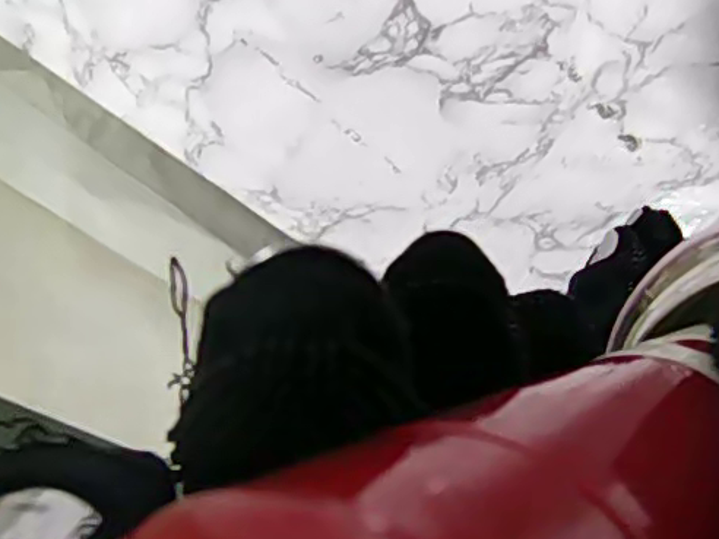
the surface at (47, 412) distance to camera: 63.8 cm
the surface at (341, 28) / the surface at (586, 105) distance: 11.7 cm
the surface at (218, 177)–the surface at (180, 349) distance: 22.6 cm
distance from camera to the surface at (341, 28): 37.1 cm
the surface at (541, 268) depth from viewpoint: 53.4 cm
the surface at (586, 105) camera distance: 36.9 cm
the surface at (218, 177) depth (from camera): 54.8 cm
